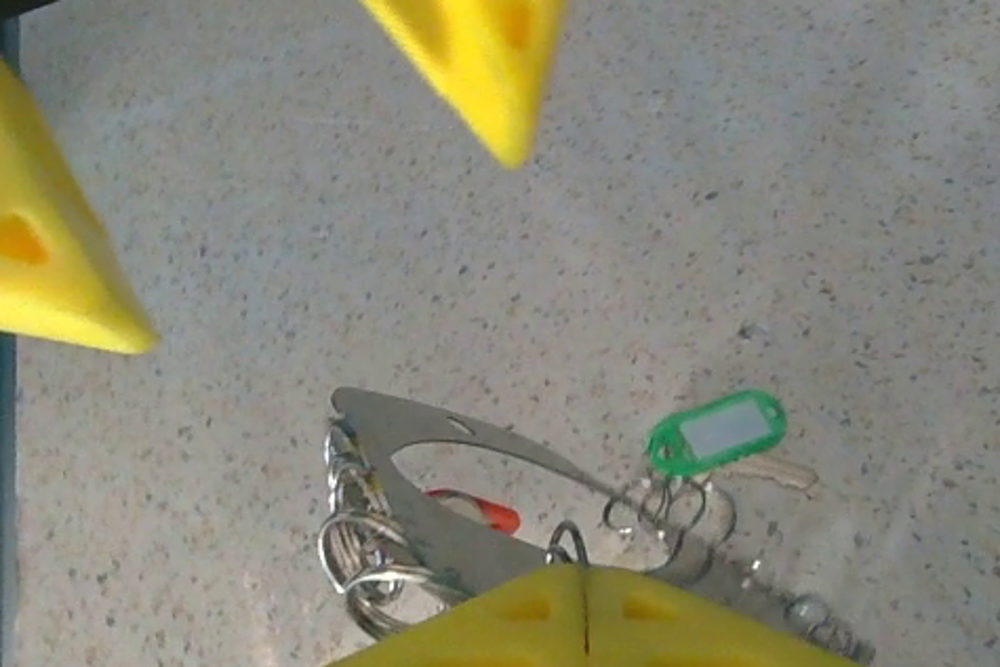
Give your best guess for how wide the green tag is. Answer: 2.2 centimeters.
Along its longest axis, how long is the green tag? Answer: 4.9 centimeters.
